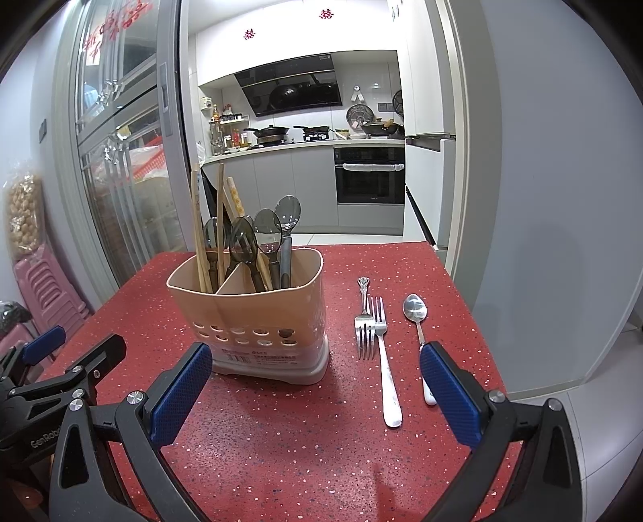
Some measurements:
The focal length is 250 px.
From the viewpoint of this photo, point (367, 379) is 254 mm away.
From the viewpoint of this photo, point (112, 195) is 636 mm away.
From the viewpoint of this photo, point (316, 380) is 256 mm away.
